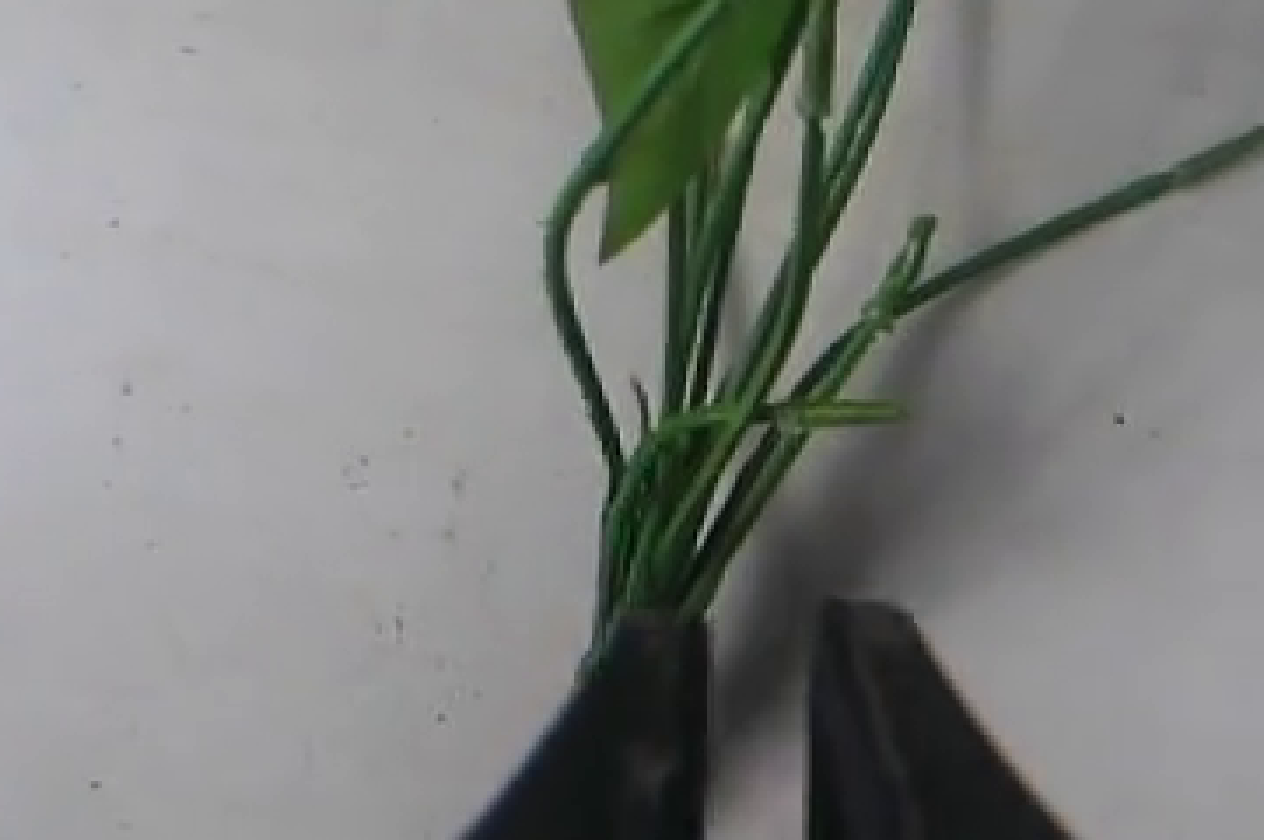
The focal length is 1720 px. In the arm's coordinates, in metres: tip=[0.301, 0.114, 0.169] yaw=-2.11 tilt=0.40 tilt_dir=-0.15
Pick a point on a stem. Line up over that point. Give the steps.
Stem: pixel (709, 453)
Spot straight below the gripper: (914, 461)
Error right in the picture ≈ -0.029 m
Error up in the picture ≈ 0.005 m
Picture right, in the arm's axes = (cos(yaw), sin(yaw)) = (cos(-2.11), sin(-2.11)) = (-0.513, -0.858)
Picture up, in the arm's axes = (-sin(yaw), cos(yaw)) = (0.858, -0.513)
Move = error right × picture right + error up × picture up = -0.029 × (-0.513, -0.858) + 0.005 × (0.858, -0.513) = (0.019, 0.022) m
New position = tip + move = (0.301, 0.114) + (0.019, 0.022) = (0.320, 0.136) m
Distance to move = √(0.019² + 0.022²) = 0.029 m
Lined up before the move (within 0.02 m)? 0.029 ≥ 0.02, so no
